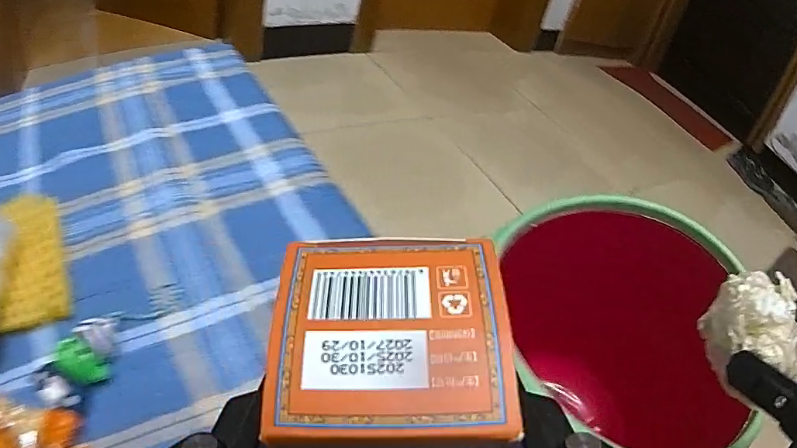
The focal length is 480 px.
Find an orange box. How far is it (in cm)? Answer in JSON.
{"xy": [388, 390], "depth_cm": 7.9}
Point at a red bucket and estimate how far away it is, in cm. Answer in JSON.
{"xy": [608, 281], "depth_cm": 41.8}
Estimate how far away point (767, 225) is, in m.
1.572
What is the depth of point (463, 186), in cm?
127.0
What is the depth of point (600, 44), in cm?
237.0
